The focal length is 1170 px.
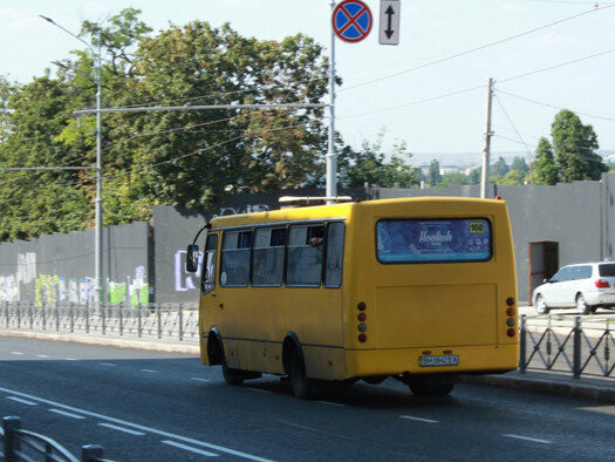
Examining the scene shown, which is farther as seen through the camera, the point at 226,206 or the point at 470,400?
the point at 226,206

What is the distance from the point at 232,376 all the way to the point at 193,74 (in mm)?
35049

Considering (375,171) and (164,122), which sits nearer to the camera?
(164,122)

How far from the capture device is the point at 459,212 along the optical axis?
15993mm

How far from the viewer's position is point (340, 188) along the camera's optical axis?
60.4 meters

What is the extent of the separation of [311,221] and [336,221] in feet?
2.95

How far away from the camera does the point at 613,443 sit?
459 inches

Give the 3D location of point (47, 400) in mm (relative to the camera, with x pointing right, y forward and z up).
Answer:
(-3965, 18043, -2583)

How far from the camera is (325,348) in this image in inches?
639

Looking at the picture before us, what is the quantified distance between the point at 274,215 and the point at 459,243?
3.62 meters

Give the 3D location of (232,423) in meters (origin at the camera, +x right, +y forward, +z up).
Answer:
(-0.92, 14.38, -2.36)

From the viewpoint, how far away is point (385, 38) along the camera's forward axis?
26.3 metres

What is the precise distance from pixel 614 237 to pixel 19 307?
2314 cm

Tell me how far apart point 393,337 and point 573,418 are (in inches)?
106

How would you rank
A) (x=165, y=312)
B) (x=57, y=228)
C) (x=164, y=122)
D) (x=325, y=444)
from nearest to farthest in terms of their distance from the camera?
(x=325, y=444), (x=165, y=312), (x=164, y=122), (x=57, y=228)

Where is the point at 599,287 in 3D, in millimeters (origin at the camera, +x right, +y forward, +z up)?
(8983, 35765, -1751)

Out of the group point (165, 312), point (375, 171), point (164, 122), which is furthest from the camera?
point (375, 171)

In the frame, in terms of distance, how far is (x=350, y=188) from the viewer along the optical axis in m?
58.3

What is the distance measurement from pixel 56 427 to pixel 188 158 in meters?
39.4

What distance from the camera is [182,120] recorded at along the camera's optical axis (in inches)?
2076

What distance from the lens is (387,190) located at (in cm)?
5221

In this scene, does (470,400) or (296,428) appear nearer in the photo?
(296,428)

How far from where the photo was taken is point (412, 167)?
65.4 meters
